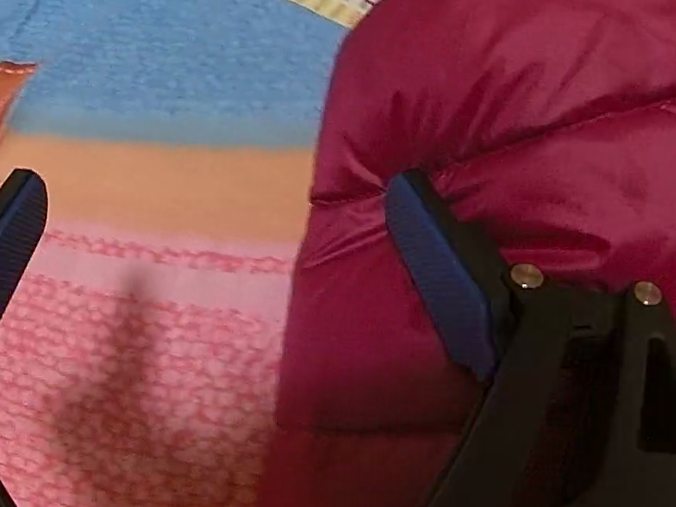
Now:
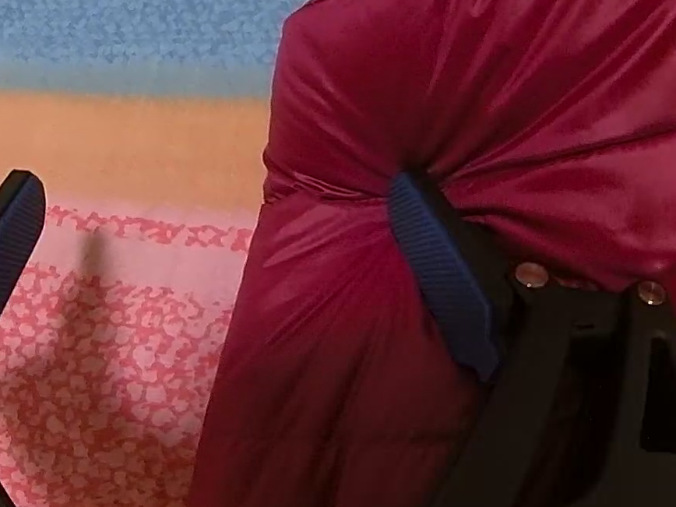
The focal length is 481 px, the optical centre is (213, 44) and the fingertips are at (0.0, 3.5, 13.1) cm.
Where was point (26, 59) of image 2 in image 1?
[93, 110]
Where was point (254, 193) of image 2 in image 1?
[303, 225]
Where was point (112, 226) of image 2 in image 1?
[184, 259]
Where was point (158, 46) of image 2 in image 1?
[217, 101]
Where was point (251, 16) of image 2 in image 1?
[298, 76]
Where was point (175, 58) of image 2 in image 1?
[233, 113]
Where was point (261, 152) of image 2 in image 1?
[308, 189]
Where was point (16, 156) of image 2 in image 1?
[88, 199]
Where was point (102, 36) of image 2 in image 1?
[164, 91]
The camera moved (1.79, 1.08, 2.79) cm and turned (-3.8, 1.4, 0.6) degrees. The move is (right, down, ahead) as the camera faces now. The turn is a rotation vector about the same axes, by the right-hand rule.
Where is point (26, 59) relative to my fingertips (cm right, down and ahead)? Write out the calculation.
Same point in image 1: (93, 110)
Lens distortion: too large to triangulate
Depth by eye: about 19.6 cm
Right of the camera: about -8.1 cm
Down from the camera: about 0.7 cm
Offset = (right, down, depth) - fingertips = (-8.1, 0.7, 19.6) - (0.0, 3.5, 13.1) = (-8.1, -2.8, 6.5) cm
Between the fingers? no
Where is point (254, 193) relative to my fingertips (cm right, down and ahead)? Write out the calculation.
Same point in image 1: (303, 225)
Lens distortion: too large to triangulate
Depth by eye: about 14.0 cm
Right of the camera: about 1.2 cm
Down from the camera: about 4.5 cm
Offset = (right, down, depth) - fingertips = (1.2, 4.5, 14.0) - (0.0, 3.5, 13.1) = (1.2, 1.0, 0.9) cm
Between the fingers? maybe
